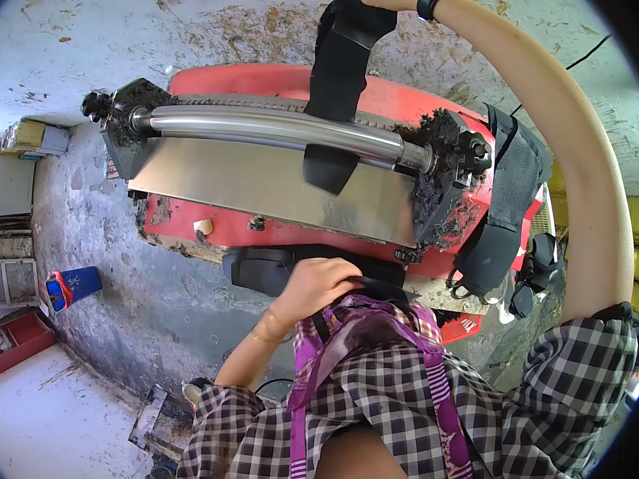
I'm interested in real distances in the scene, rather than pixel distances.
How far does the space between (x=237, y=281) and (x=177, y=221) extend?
21.8 centimetres

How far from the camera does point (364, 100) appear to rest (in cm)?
48.6

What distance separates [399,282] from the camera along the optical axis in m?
0.530

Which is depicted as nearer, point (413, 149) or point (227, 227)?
point (413, 149)

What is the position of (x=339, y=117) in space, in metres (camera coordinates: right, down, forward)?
(0.033, -0.180, 0.330)

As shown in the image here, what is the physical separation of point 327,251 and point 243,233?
7.64 inches

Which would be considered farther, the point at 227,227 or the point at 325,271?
the point at 227,227

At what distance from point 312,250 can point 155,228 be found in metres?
0.418

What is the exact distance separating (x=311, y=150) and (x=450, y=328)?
1.322 metres

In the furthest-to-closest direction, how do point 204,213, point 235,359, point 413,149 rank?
point 204,213, point 235,359, point 413,149

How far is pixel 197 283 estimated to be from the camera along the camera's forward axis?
1.299 meters

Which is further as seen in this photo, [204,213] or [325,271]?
[204,213]

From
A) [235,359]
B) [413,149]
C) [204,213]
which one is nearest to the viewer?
[413,149]

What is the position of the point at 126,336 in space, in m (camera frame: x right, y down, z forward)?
(-1.455, 0.757, 1.332)

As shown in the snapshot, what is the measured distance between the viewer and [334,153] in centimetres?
32.6

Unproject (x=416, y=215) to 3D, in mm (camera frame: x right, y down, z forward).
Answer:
(142, -34, 339)

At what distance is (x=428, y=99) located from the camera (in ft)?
1.574

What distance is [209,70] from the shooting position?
1.585 feet

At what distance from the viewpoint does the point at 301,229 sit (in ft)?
1.741

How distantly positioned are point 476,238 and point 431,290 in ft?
0.883

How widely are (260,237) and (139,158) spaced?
0.314 metres

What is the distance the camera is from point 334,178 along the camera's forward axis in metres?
0.329

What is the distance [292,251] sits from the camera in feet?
1.661
